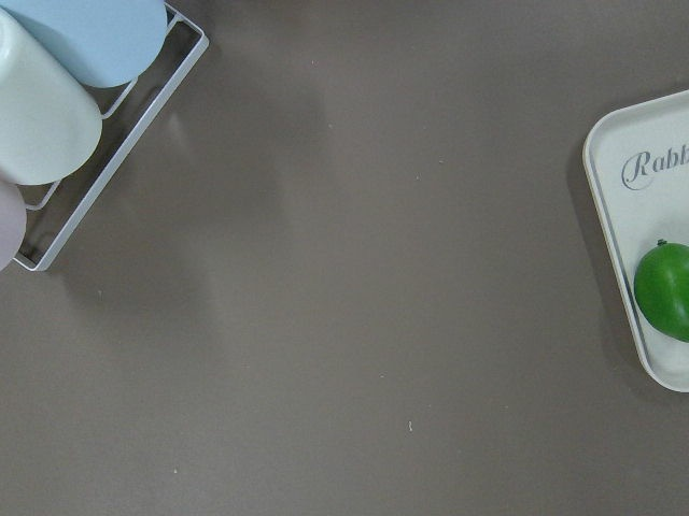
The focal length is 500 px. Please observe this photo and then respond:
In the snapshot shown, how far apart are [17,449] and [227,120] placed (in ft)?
1.015

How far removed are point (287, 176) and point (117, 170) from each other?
0.134 m

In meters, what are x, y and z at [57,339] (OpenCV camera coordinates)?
(-0.227, 0.062, 0.394)

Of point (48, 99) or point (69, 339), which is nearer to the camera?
point (48, 99)

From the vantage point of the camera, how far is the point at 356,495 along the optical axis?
0.391 m

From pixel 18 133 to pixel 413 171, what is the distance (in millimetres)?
261

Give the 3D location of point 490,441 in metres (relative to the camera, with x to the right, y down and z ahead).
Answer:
(0.113, 0.141, 0.390)

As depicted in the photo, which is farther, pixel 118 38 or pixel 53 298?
pixel 53 298

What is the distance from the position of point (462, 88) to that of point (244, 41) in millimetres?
174

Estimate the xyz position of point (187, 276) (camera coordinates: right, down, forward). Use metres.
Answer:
(-0.123, 0.012, 0.393)

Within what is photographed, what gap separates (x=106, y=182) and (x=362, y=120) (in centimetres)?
20.7

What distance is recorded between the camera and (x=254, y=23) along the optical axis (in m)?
0.393

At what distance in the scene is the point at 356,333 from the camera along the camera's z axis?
0.391 m

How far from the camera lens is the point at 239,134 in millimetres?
393

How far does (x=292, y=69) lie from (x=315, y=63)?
0.062ft

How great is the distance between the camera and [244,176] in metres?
0.393

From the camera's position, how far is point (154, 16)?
0.987 ft

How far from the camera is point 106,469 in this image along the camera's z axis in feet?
1.291

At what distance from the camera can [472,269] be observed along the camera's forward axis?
391 millimetres

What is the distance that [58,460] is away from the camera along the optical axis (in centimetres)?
39.4

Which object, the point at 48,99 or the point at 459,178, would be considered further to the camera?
the point at 459,178
